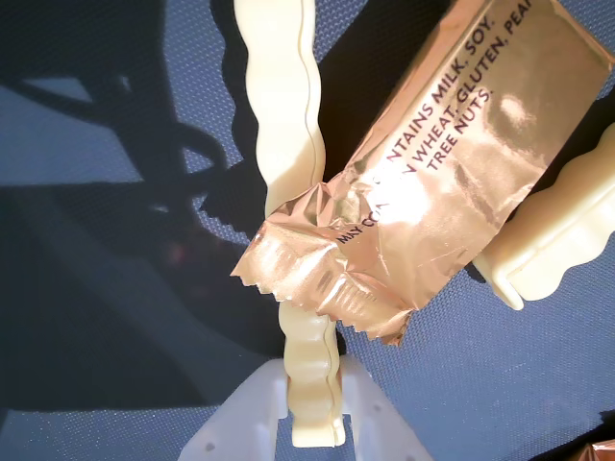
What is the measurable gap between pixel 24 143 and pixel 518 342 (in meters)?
0.18

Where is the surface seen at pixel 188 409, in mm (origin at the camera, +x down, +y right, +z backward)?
(59, -35, -126)

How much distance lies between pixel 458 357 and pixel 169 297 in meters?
0.11

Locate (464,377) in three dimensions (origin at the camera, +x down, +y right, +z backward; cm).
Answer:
(4.9, 7.1, -13.0)

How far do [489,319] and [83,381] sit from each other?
0.15 metres

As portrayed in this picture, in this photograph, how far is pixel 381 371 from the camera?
0.13 meters

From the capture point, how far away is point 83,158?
0.316 feet

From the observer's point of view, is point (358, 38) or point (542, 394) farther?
point (542, 394)

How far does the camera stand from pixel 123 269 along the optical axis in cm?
10.8

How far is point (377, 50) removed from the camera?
0.290 feet

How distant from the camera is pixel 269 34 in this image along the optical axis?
0.244 ft

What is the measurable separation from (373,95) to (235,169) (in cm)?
4.4

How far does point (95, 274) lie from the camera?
0.352 ft

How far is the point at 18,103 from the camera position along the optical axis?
91mm

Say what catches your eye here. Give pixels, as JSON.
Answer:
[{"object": "fry", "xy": [312, 384]}, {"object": "orange foil packet", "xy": [432, 162]}]

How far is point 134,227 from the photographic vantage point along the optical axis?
0.10 metres
